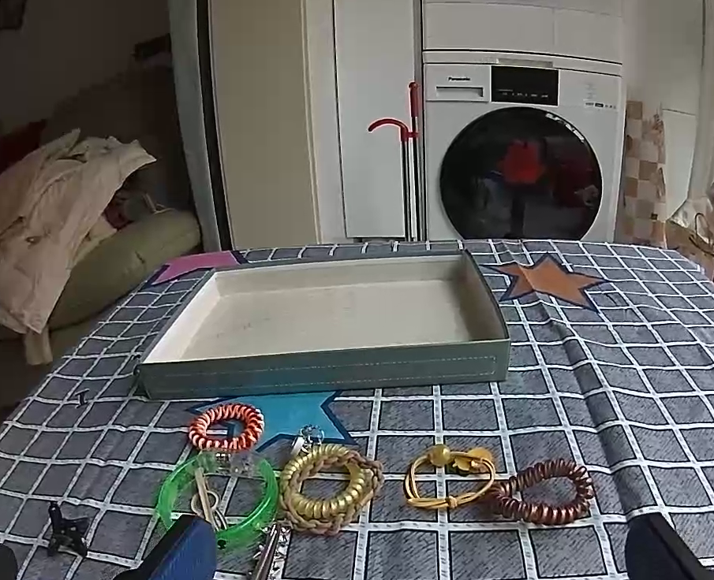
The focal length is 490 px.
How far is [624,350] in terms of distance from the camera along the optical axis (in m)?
0.378

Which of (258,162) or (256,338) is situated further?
(258,162)

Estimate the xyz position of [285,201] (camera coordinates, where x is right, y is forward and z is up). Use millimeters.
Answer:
(-194, 1285, 241)

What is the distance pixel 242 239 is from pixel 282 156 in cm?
27.1

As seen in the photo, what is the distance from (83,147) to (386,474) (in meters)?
1.488

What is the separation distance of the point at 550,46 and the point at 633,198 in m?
0.559

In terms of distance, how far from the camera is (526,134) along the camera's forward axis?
133.0cm

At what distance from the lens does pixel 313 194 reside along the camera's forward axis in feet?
4.147

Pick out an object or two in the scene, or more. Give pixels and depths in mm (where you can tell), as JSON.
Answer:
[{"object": "translucent green plastic bangle", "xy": [217, 499]}, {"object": "yellow-gold beaded ring bracelet", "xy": [452, 475]}, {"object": "brown spiral hair tie", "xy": [543, 492]}, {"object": "gold braided coil bracelet", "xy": [331, 487]}, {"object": "thin silver hair clip", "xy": [263, 574], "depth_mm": 206}, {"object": "orange-and-white coiled hair tie", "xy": [227, 425]}]

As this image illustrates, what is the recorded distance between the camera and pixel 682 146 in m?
1.334

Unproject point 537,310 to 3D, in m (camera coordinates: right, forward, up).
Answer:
(0.177, 0.455, -0.017)

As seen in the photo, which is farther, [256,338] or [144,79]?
[144,79]

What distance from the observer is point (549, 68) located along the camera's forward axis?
4.075 feet

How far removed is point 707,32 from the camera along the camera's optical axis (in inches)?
44.19

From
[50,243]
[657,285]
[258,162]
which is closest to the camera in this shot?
[657,285]

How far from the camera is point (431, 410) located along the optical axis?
327mm

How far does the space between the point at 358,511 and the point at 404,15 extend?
1429 millimetres

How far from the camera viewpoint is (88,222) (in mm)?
1156
